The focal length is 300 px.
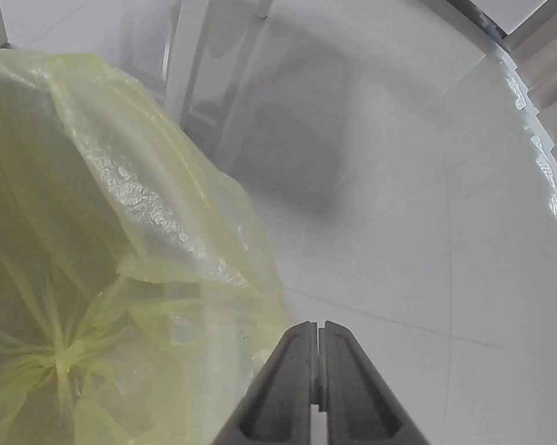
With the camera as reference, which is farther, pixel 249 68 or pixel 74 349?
pixel 249 68

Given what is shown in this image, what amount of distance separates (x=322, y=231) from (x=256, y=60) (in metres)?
0.33

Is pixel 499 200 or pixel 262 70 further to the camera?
pixel 499 200

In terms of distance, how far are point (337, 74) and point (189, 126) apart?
344 millimetres

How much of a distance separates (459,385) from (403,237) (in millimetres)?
268

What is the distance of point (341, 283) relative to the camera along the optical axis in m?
0.40

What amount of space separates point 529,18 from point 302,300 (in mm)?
2034

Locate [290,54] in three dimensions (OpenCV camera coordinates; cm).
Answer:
(1.9, -32.9, 53.0)

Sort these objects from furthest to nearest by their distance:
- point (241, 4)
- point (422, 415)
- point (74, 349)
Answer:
point (241, 4) > point (422, 415) > point (74, 349)

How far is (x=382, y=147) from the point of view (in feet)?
1.74

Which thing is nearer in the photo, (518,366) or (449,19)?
(518,366)

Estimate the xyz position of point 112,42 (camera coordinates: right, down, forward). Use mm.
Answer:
(-274, -273, 392)

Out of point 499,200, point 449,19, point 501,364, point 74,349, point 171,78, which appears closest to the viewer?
point 74,349

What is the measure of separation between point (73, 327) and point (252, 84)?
0.42 meters

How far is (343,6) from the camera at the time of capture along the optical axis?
0.70 meters

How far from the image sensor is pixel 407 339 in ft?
1.34

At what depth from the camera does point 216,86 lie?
17.25 inches

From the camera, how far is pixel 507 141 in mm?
809

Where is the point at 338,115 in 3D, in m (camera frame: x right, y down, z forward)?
(0.110, -0.196, 0.518)

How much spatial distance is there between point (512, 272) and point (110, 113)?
0.77 m

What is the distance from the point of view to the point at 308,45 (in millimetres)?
564

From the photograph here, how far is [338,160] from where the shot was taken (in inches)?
18.88

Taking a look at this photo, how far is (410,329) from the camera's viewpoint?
41.6cm
